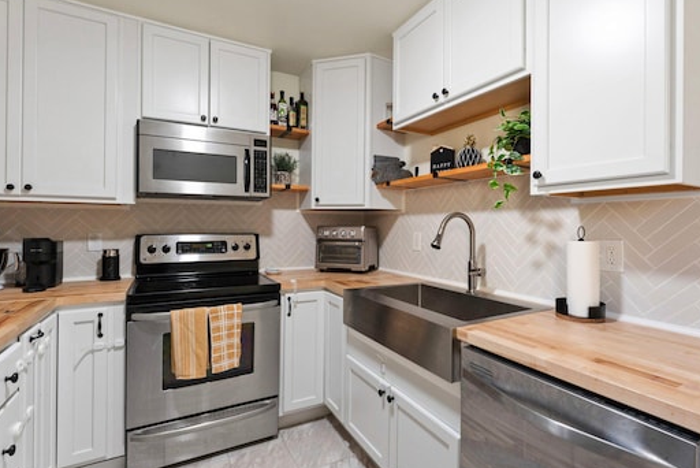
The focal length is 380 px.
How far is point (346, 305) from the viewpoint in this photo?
2039 millimetres

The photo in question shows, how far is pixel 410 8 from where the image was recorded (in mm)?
2010

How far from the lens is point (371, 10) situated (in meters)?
2.03

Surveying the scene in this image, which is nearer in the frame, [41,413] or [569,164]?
[569,164]

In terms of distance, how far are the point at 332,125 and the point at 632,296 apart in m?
1.93

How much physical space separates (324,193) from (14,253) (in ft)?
5.68

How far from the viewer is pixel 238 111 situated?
7.88 feet

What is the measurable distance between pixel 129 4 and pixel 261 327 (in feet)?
6.15

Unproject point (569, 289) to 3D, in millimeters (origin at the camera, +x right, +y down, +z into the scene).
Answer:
(832, 209, 1406)

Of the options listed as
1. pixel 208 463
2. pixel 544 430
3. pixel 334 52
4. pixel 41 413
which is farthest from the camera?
pixel 334 52

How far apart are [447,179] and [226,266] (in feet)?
5.13

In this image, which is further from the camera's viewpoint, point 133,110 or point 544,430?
point 133,110

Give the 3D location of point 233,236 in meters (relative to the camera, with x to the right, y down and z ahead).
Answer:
(-0.79, 0.01, 2.64)

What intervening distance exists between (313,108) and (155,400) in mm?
1942

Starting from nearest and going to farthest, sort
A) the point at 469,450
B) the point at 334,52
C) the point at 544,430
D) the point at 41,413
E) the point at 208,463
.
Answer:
the point at 544,430 < the point at 469,450 < the point at 41,413 < the point at 208,463 < the point at 334,52

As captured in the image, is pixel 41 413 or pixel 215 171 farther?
pixel 215 171

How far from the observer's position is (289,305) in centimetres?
227

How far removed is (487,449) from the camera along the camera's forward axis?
1.17m

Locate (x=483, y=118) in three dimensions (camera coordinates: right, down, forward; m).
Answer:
(0.72, -0.62, 2.00)

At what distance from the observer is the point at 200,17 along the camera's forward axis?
216cm

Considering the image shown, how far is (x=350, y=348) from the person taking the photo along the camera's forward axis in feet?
6.83

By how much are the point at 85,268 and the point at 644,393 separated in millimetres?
2700

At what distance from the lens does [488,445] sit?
1163mm
